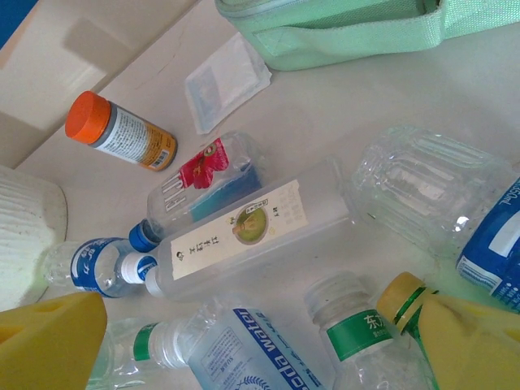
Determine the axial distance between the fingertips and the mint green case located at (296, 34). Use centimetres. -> 21.3 cm
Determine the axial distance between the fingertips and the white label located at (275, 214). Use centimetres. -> 11.7 cm
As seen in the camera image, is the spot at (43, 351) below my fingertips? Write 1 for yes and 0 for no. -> 1
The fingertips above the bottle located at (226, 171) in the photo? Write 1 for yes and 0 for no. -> 0
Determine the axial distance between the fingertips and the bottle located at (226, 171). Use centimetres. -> 17.3 cm
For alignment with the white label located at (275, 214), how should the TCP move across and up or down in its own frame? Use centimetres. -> right by 0.9 cm, then down by 3.6 cm
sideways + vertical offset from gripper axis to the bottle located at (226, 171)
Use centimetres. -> left by 2.9 cm, then down by 2.8 cm
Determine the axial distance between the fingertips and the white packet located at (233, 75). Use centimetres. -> 30.8 cm
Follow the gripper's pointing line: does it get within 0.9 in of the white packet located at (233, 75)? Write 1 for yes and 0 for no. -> 0
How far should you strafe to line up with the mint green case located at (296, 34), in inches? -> right by 1.1 in
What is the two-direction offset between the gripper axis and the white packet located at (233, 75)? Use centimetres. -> left by 3.2 cm, then up by 3.2 cm
